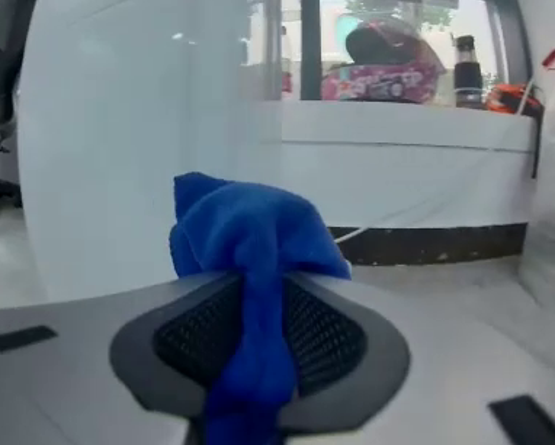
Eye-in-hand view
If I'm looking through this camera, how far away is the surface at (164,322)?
67 mm

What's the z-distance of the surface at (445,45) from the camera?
432 mm

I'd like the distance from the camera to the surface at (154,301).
76 mm

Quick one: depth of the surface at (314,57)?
576 mm

